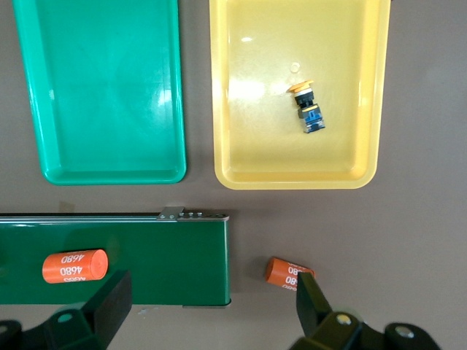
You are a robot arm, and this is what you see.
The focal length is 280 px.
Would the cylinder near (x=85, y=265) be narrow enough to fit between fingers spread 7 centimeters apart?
Yes.
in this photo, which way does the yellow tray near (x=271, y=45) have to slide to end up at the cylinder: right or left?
Left.
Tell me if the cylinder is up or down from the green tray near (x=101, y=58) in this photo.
Down.
